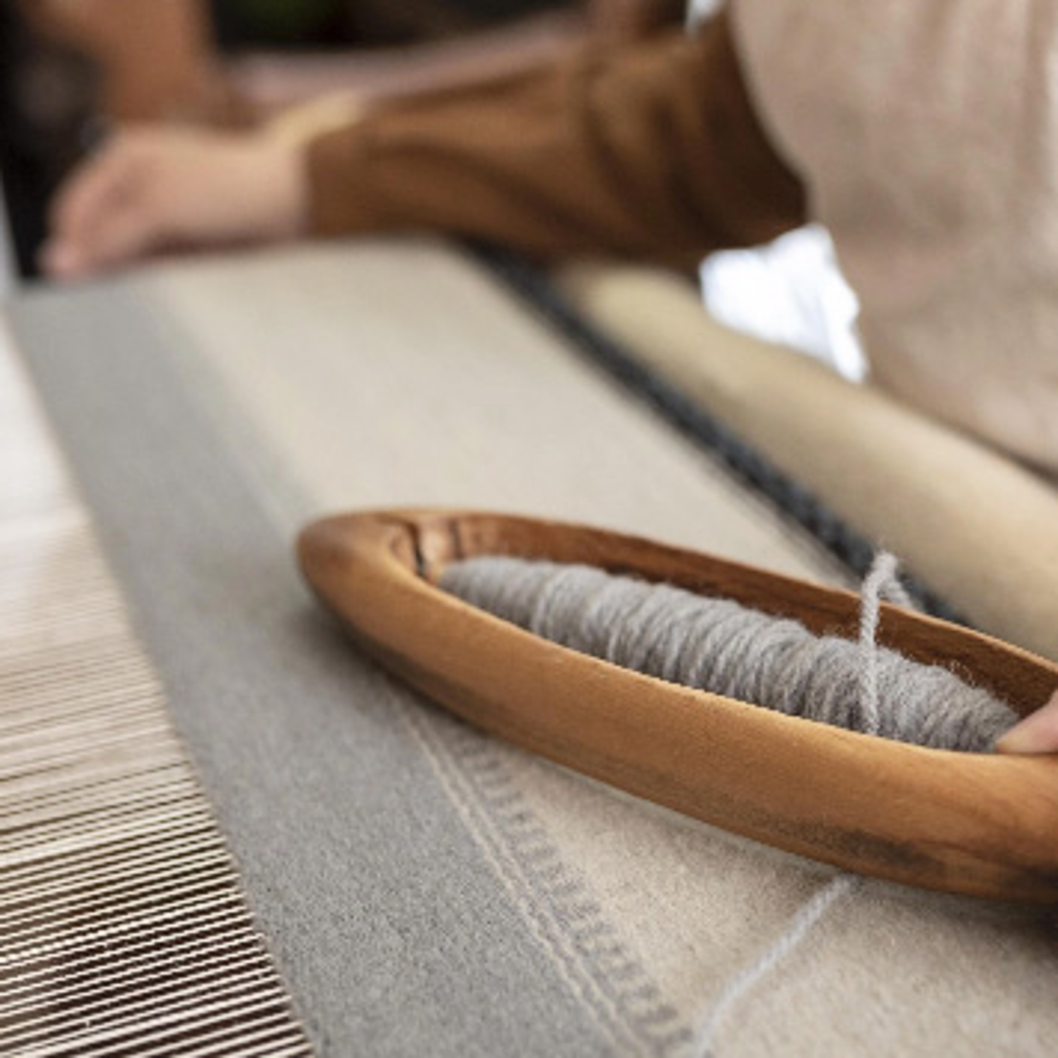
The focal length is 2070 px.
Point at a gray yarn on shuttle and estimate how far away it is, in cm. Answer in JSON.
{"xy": [732, 652], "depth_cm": 36.9}
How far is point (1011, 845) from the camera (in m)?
0.325
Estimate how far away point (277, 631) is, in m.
0.453
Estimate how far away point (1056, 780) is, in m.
0.326
